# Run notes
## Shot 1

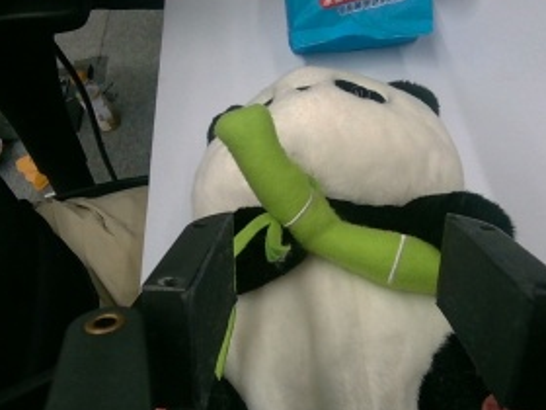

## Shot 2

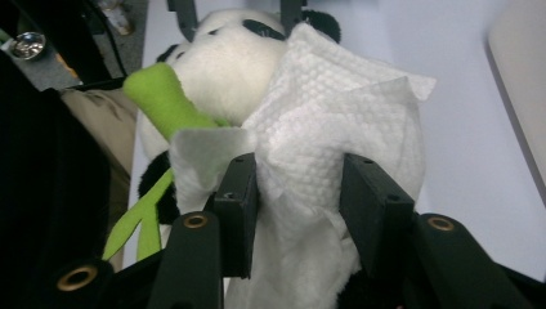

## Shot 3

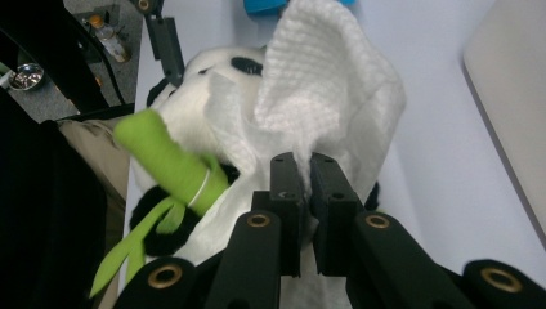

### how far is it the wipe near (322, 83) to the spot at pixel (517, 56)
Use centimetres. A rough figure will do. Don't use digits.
Eighteen centimetres.

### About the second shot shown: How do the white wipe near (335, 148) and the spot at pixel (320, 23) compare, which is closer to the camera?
The white wipe near (335, 148).

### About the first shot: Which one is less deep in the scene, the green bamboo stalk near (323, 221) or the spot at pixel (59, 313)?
The green bamboo stalk near (323, 221).

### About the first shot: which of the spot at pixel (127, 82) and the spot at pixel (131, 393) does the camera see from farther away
The spot at pixel (127, 82).

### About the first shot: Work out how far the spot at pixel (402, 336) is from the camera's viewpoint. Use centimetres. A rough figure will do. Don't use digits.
Thirteen centimetres.

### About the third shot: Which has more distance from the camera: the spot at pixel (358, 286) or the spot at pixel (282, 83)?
The spot at pixel (282, 83).

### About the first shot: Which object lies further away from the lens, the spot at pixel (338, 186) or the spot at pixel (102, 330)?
The spot at pixel (338, 186).

